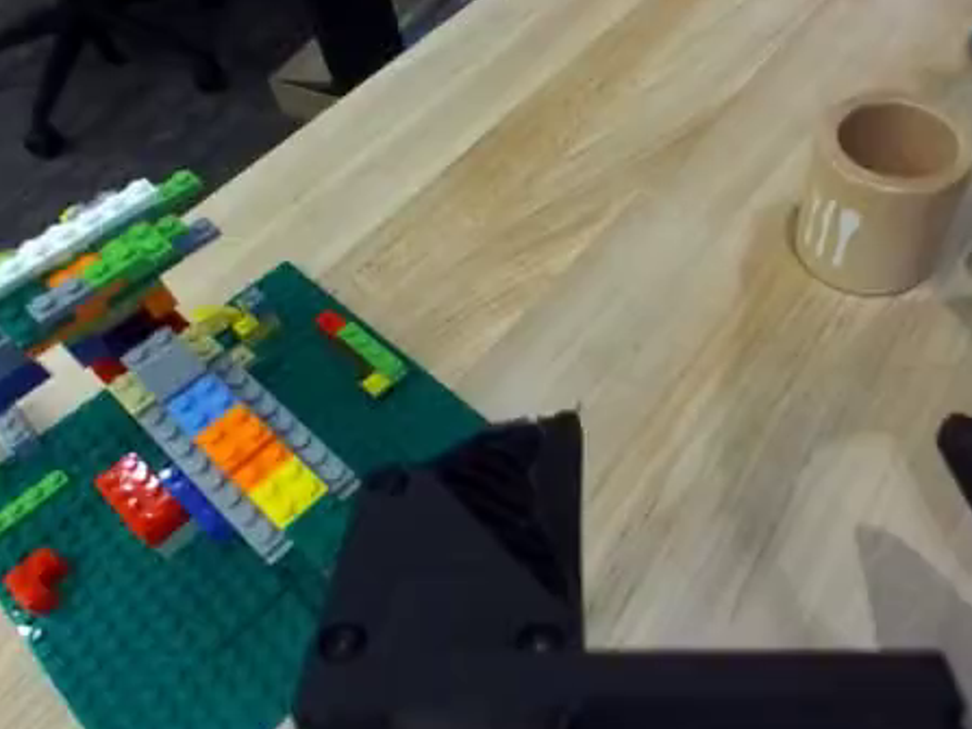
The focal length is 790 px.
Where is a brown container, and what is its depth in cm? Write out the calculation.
Position in the image: (896, 157)
Endpoints: (842, 287), (915, 101)
Span in pixels = √((915 - 842)² + (287 - 101)²) = 200 px
Actual span ≈ 7.6 cm
Depth = focal length × actual span / span in pixels = 790 × 7.6 / 200 = 30.0 cm
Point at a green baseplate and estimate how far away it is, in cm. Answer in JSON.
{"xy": [170, 640], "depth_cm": 26.0}
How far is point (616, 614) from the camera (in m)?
0.259
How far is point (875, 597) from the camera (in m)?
0.257
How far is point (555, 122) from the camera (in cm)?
40.4
